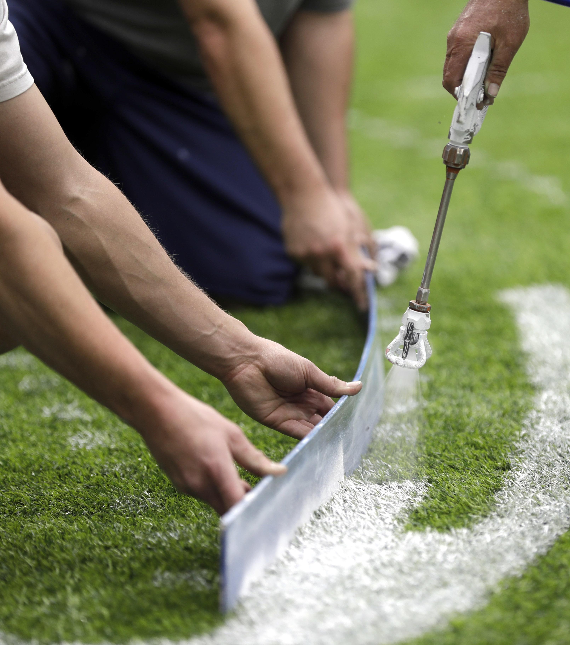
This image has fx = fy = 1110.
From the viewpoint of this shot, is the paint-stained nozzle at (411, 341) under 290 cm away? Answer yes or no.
yes
